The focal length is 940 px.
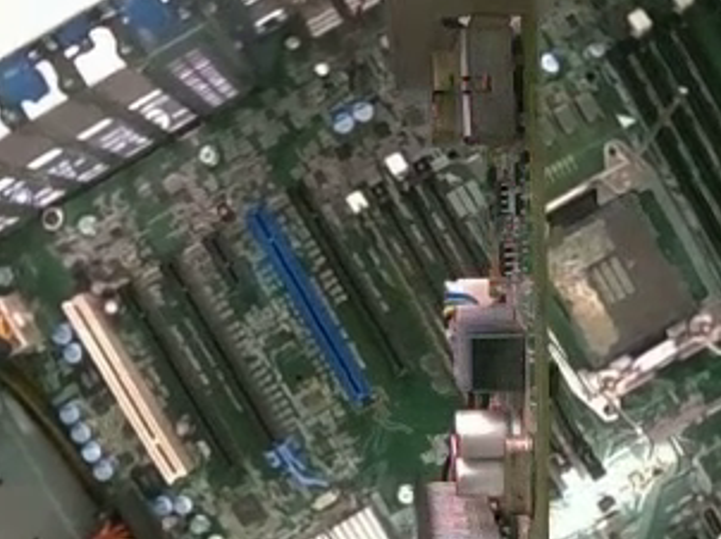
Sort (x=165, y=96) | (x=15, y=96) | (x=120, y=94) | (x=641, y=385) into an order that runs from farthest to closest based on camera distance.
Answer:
1. (x=641, y=385)
2. (x=165, y=96)
3. (x=120, y=94)
4. (x=15, y=96)

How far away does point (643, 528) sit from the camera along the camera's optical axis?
391mm

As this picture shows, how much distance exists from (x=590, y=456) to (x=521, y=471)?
0.903 feet

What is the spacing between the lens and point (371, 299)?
1.296ft

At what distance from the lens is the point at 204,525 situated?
0.40 meters

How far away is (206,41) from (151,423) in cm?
16.2

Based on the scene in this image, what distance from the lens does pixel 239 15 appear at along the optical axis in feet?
1.15

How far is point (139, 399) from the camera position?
388mm

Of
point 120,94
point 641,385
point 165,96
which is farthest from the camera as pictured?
point 641,385

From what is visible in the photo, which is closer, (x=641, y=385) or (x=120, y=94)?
(x=120, y=94)

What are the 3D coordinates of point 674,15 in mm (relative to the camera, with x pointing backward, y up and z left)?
(-384, 105, -130)

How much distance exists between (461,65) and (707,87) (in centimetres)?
29.8

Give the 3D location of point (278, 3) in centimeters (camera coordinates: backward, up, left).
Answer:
(-37.3, 10.3, 3.1)

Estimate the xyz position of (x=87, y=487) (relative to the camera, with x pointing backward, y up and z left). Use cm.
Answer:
(-40.5, -9.3, 11.6)

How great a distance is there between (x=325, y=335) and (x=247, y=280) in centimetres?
4.1

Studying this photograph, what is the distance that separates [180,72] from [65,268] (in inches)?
4.77

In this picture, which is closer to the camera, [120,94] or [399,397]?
[120,94]

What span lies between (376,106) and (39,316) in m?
0.17

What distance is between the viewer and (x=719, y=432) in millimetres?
389

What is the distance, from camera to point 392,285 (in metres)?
0.39

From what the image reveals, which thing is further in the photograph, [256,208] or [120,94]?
[256,208]

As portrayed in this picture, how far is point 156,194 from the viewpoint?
1.319 feet

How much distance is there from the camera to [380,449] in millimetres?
396
